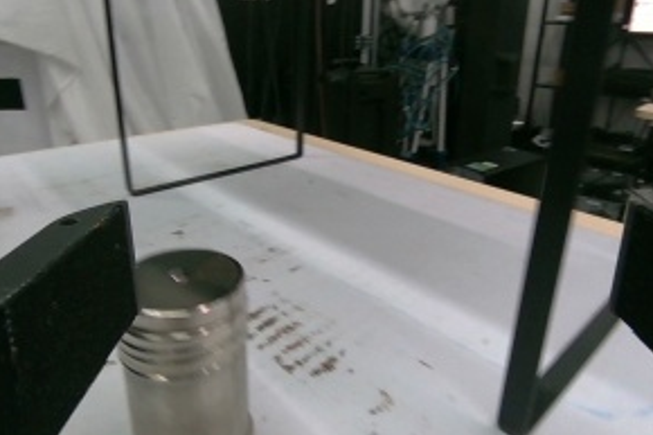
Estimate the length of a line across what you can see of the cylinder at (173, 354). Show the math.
Actual size ~ 3.8 cm
Endpoints: (118, 357), (246, 352)
Apparent size = sqrt((246 - 118)**2 + (357 - 352)**2) = 128 px
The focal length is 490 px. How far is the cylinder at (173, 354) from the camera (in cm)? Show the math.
Depth = focal length * actual size / apparent size = 490 * 3.8 / 128 = 14.5 cm
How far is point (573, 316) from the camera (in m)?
0.28
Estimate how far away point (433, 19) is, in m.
2.58
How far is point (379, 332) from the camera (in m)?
0.26
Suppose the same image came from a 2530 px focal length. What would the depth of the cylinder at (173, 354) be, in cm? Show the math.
Depth = focal length * actual size / apparent size = 2530 * 3.8 / 128 = 75.1 cm
